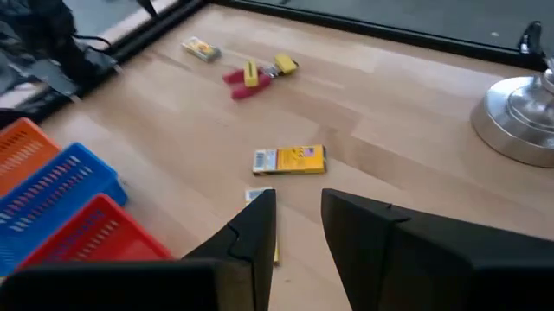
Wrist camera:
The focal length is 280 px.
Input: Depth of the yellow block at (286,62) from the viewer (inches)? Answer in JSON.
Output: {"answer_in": 20}
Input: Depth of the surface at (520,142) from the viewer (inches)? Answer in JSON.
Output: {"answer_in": 13}
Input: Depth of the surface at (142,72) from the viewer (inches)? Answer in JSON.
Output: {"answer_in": 23}
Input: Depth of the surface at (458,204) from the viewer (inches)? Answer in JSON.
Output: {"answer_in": 13}
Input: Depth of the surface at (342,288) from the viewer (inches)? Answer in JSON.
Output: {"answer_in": 11}
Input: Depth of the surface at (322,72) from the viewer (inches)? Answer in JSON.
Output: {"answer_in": 20}
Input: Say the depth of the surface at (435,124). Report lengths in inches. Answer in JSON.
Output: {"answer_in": 15}
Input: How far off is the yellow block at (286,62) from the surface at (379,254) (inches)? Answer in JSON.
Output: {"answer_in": 19}
